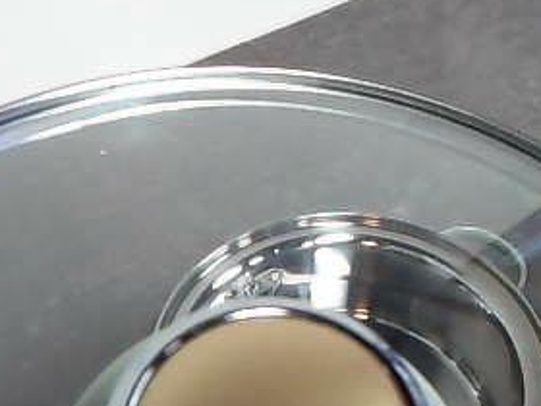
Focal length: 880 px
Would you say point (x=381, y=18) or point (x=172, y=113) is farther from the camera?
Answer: point (x=381, y=18)
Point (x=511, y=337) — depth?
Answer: 0.507 m
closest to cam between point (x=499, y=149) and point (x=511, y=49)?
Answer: point (x=499, y=149)
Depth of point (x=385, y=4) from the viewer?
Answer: 0.998 m
